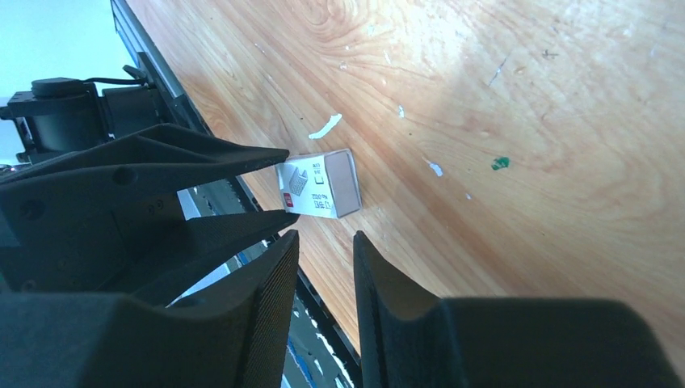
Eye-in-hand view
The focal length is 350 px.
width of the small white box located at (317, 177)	31 mm
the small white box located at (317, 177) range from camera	166 mm
